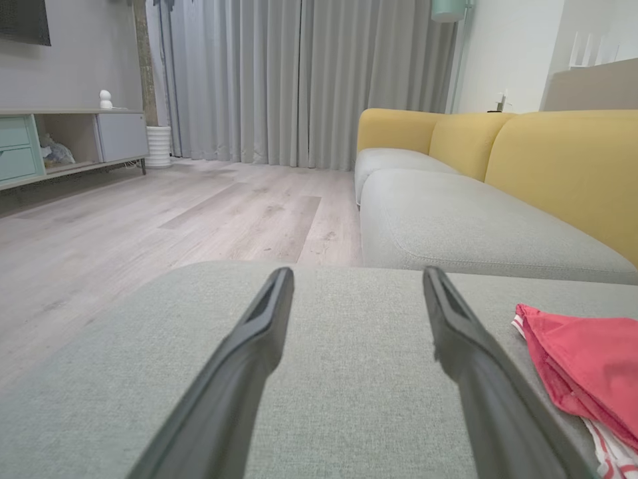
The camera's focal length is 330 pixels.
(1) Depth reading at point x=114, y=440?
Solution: 0.7 ft
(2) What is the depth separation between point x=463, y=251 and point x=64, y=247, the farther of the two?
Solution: 2.6 ft
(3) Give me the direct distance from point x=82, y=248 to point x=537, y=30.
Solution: 8.1 ft
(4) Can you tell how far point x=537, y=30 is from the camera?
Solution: 5.4 ft
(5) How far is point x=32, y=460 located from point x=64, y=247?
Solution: 4.8 ft
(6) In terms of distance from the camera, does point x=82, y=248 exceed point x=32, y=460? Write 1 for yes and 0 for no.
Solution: 1
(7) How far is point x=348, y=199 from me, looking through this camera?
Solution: 7.8 ft
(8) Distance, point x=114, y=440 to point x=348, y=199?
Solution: 7.4 ft
